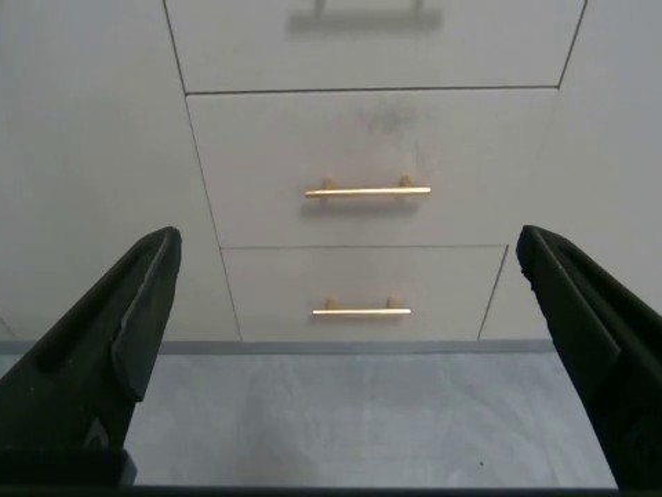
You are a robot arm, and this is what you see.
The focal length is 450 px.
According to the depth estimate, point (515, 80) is 48.7 centimeters from the camera.
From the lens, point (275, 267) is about 67.8 centimeters away.
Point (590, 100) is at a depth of 50.4 centimeters.
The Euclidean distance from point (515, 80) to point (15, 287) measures 77.7 centimeters.
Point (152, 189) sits 56.1 centimeters from the camera.
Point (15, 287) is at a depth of 70.6 centimeters.
